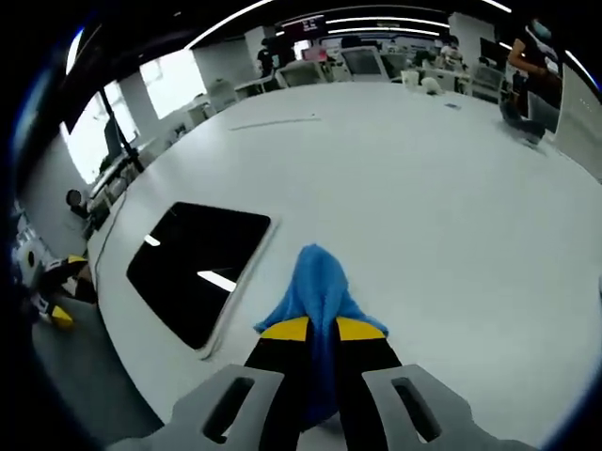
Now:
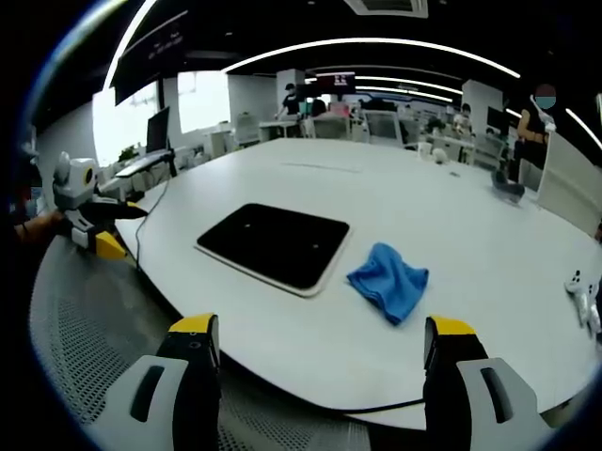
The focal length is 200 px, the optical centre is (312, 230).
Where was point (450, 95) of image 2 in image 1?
[436, 29]
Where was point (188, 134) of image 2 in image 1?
[166, 118]
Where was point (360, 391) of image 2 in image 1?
out of view
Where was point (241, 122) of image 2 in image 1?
[214, 91]
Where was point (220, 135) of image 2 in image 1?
[198, 109]
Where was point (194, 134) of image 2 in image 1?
[172, 116]
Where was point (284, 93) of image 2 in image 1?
[257, 50]
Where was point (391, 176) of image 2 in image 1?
[365, 116]
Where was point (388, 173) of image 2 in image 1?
[361, 113]
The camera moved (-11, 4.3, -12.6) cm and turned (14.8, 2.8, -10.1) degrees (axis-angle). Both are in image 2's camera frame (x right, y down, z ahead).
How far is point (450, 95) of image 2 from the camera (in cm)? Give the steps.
In image 1: (436, 29)
Lens distortion: too large to triangulate
Depth by eye ~ 360.2 cm
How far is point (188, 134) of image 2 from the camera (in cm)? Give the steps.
In image 1: (166, 118)
Lens distortion: too large to triangulate
Depth by eye ~ 389.5 cm
